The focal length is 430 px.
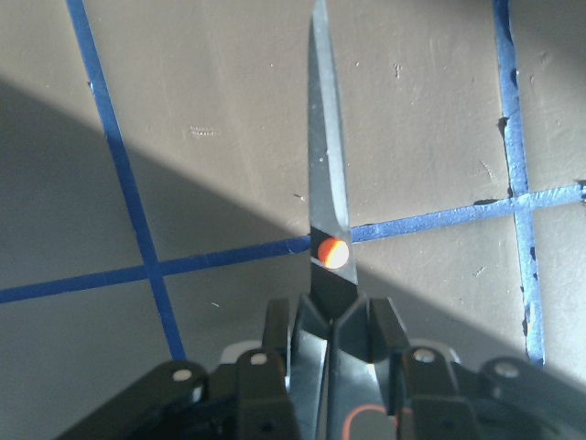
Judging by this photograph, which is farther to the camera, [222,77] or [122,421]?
[222,77]

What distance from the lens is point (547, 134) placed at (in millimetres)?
252

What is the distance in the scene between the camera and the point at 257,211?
10.73 inches

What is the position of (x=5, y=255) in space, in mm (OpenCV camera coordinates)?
(-200, 25, 290)

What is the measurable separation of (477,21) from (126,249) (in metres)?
0.255

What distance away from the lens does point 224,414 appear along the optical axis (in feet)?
0.336

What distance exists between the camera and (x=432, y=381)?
0.098 metres

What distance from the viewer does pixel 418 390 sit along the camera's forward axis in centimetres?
9.4

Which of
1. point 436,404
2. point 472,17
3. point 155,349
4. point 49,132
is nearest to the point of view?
point 436,404

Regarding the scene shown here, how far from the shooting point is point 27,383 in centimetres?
31.2

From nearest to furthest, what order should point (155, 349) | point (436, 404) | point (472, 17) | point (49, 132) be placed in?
point (436, 404) → point (472, 17) → point (49, 132) → point (155, 349)

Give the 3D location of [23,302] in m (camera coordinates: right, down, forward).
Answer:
(-0.193, 0.059, 0.297)

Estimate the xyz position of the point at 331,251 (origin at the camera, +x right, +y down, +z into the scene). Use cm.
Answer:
(1.1, 1.1, 14.4)

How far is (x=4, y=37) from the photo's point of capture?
0.841 feet

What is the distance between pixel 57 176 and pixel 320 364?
22.4 cm

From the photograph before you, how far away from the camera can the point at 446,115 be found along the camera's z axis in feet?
0.827

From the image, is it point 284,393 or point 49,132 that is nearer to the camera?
point 284,393

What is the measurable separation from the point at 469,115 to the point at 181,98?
172mm

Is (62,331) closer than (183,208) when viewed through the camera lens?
No

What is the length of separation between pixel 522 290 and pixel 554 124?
0.343ft

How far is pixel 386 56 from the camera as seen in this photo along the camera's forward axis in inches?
9.70

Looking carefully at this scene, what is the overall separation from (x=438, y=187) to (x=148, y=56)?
0.191 m

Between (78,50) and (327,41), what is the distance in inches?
7.14
